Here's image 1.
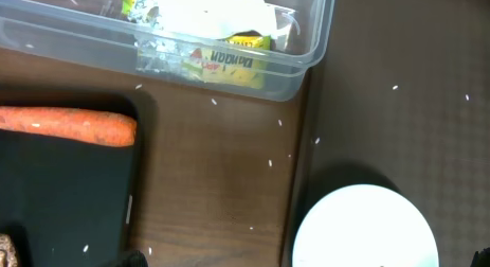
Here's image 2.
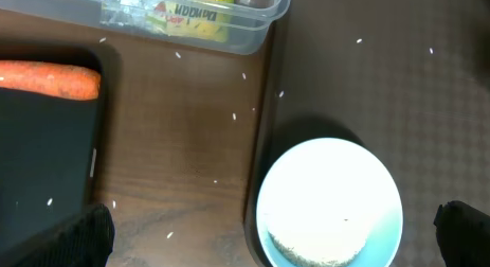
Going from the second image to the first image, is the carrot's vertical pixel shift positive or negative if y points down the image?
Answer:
positive
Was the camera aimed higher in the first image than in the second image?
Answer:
yes
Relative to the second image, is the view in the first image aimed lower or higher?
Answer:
higher
